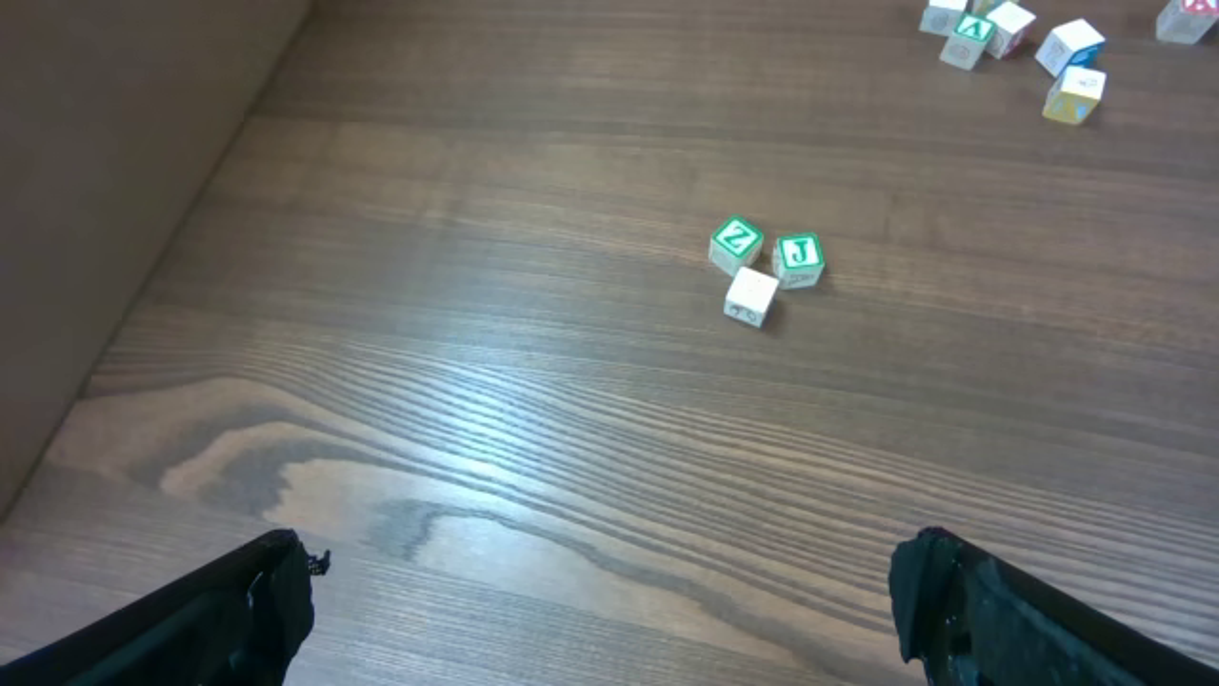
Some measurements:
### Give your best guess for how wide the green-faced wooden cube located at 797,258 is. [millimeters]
37 millimeters.

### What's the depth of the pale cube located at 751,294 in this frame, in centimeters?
45.4 centimeters.

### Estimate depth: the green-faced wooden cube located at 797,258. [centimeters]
46.3 centimeters.

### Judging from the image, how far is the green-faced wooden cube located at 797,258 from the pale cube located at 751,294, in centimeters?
4.7 centimeters.

